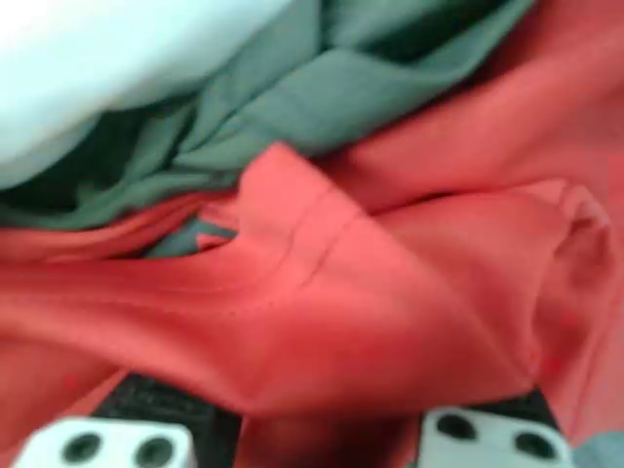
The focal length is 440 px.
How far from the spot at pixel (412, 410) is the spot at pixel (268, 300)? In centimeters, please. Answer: About 3.7 cm apart.
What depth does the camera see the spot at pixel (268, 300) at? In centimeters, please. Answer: It's about 9.7 cm away.
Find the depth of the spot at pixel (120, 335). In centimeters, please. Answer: Estimated at 9.2 cm.
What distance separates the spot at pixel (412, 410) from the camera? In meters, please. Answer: It's 0.087 m away.
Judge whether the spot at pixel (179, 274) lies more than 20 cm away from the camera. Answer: Nope.
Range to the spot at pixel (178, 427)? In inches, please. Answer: The spot at pixel (178, 427) sits about 2.9 in away.
